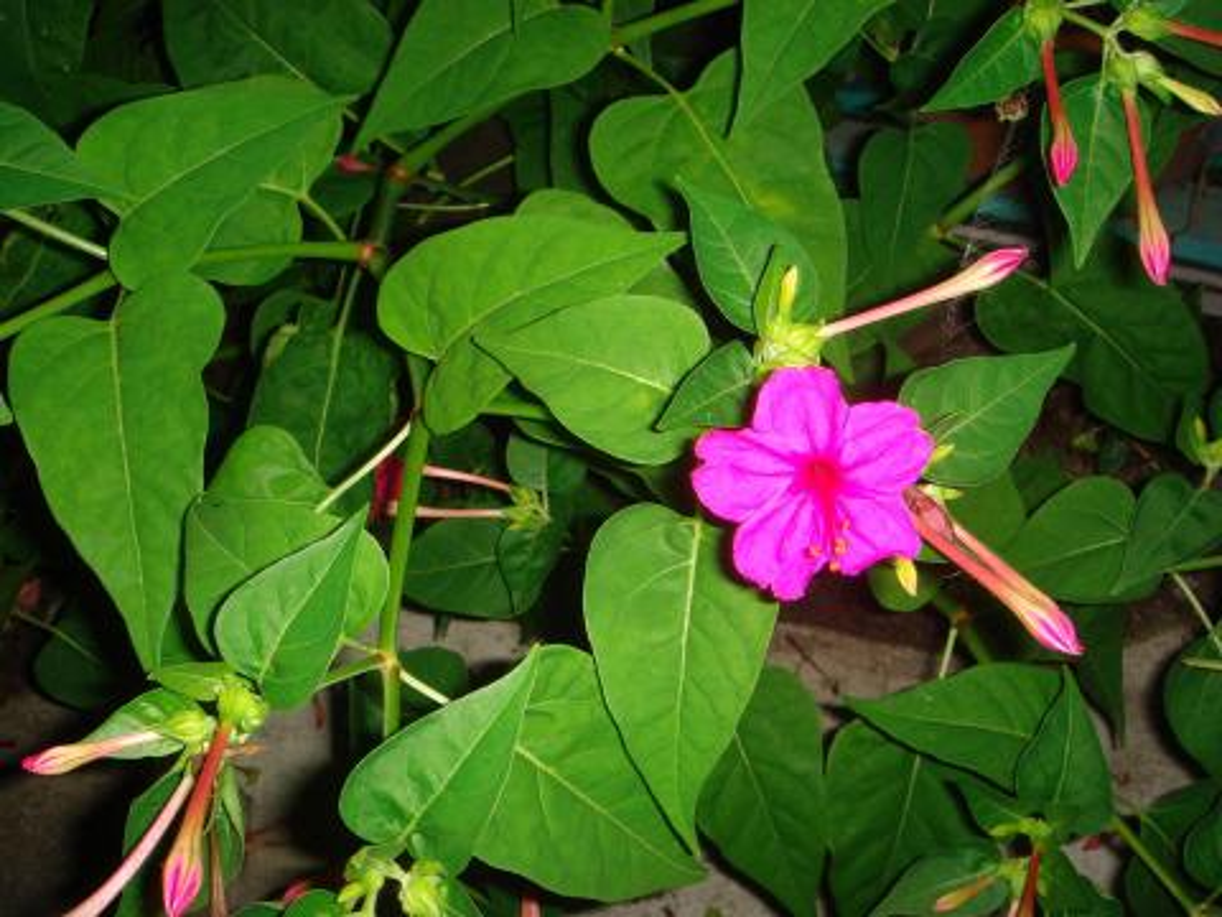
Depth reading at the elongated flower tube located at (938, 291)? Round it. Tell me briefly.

Roughly 24 cm.

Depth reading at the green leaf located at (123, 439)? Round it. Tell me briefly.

Roughly 27 cm.

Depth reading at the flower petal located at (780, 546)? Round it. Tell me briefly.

Roughly 24 cm.

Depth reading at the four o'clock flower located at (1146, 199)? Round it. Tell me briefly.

Roughly 27 cm.

